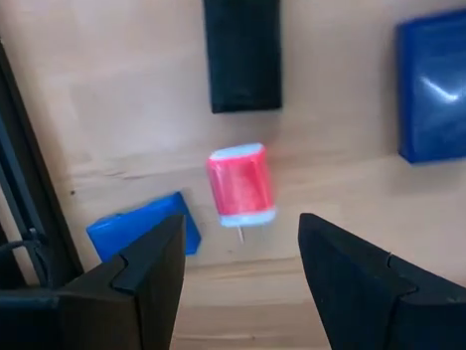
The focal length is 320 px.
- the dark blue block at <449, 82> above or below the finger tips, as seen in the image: Above.
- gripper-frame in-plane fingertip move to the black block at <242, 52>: 5 mm right; 57 mm up.
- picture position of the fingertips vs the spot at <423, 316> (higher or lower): Higher.
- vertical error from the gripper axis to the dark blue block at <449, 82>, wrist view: 46 mm up.
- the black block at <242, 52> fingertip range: 83 mm.
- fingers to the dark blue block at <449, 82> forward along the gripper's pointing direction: 40 mm.
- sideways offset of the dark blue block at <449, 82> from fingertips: 88 mm right.
